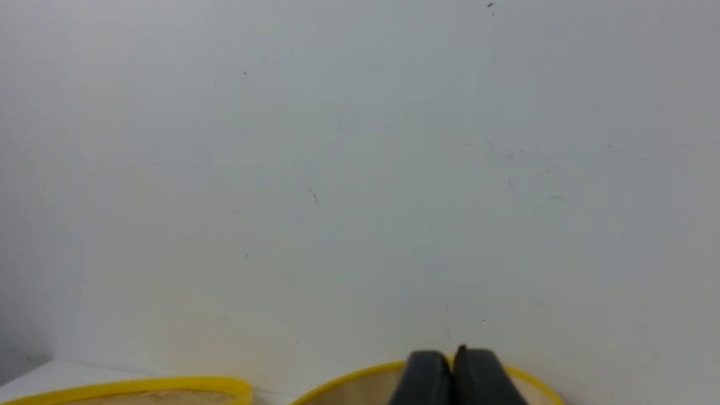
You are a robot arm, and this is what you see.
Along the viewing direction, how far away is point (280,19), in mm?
That's 730 millimeters.

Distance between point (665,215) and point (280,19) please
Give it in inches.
About 15.8 inches.

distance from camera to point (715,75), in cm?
Somewhere near 55.4 centimeters.

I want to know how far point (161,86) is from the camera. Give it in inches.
Maybe 32.4 inches.

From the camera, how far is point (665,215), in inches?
Looks like 23.5 inches.

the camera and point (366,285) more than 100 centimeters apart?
no

